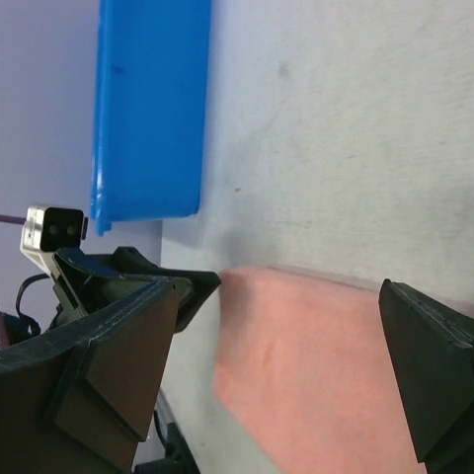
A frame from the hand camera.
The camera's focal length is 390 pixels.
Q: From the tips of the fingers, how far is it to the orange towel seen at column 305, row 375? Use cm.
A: approximately 11.3 centimetres
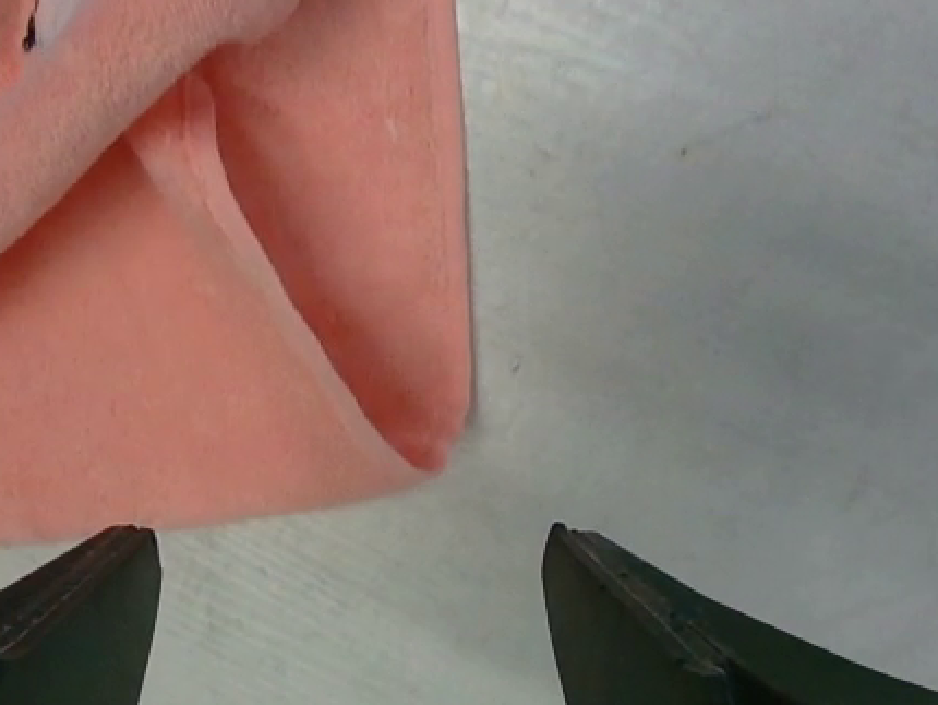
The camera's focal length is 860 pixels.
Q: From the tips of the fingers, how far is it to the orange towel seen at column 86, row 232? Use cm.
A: approximately 15.1 centimetres
